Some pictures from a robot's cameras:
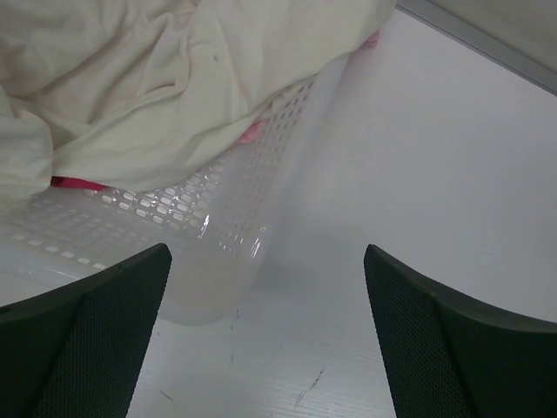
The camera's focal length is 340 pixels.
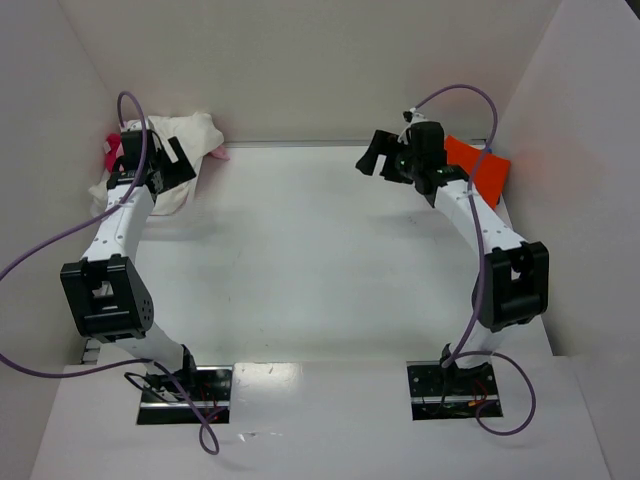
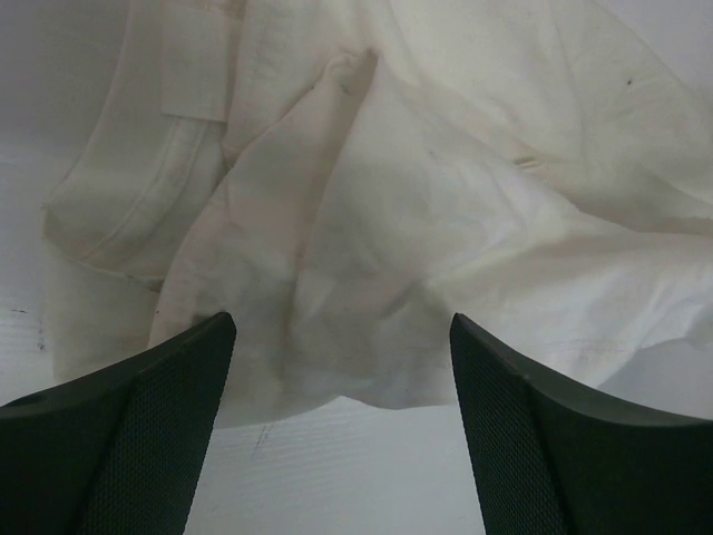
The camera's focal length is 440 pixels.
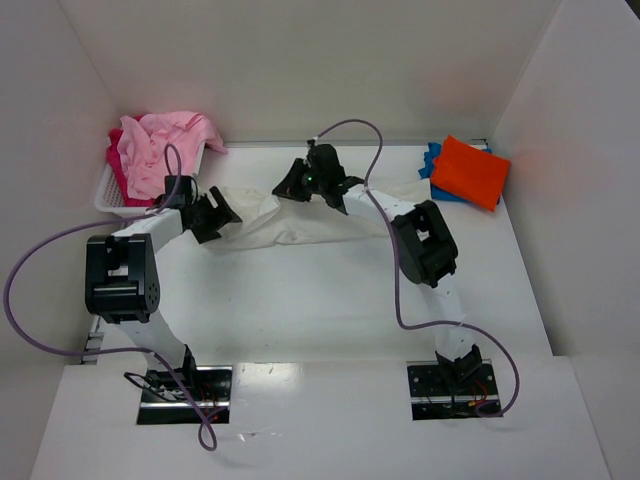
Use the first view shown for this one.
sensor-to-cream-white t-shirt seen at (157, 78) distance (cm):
26.5
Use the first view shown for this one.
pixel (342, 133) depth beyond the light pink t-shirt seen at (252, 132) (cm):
5.0
